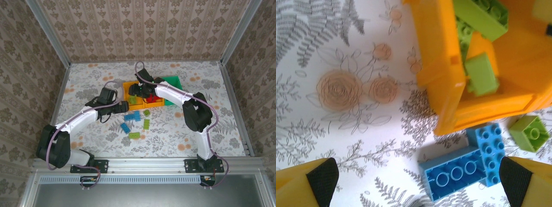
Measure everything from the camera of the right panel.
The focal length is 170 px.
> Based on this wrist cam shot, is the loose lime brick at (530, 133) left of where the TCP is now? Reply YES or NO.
NO.
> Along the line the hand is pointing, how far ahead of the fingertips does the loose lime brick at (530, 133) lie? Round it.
The loose lime brick at (530, 133) is 0.09 meters ahead.
